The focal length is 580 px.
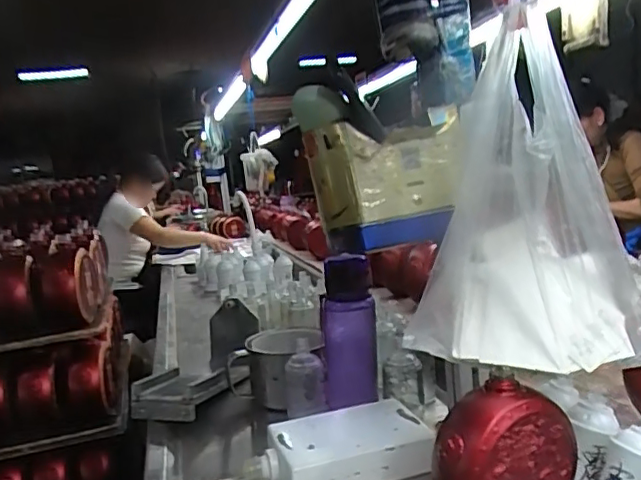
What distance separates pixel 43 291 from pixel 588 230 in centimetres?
84.0

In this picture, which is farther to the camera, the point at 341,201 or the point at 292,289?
the point at 292,289

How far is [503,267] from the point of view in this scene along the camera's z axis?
0.593 meters

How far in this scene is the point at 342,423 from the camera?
68.1 centimetres

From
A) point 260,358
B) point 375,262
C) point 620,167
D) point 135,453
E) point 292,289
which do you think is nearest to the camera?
point 260,358

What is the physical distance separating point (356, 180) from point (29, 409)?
0.753 m

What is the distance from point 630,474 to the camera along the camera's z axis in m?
0.503

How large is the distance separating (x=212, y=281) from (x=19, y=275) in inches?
32.71

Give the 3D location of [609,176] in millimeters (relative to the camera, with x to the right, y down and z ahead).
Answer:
(978, -215, 1963)

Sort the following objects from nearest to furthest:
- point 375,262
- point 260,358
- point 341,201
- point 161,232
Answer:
point 341,201 → point 260,358 → point 375,262 → point 161,232

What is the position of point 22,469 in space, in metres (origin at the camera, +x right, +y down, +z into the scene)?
(-0.521, 0.402, 1.005)

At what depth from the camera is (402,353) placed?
29.46 inches

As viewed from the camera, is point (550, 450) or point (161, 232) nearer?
point (550, 450)

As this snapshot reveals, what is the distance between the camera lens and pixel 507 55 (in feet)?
1.702

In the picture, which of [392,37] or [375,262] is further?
[375,262]

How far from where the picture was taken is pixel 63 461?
3.341 ft

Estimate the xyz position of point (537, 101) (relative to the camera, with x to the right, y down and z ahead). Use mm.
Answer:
(196, -125, 526)

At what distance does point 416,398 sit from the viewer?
32.22 inches

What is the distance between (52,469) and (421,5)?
962 millimetres

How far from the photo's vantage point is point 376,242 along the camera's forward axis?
0.608 metres

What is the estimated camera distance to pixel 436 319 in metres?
0.547

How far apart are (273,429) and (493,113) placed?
42.8cm

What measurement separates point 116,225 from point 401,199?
2.172 meters
